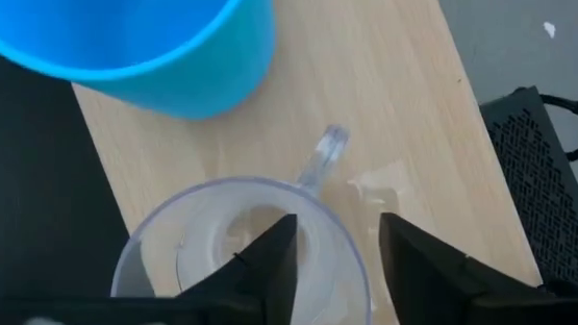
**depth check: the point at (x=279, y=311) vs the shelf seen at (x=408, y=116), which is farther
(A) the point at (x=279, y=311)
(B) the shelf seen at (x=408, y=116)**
B

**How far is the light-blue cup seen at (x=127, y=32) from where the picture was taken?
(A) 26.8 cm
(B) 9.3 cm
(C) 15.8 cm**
C

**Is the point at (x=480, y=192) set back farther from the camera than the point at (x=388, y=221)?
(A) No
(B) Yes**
B

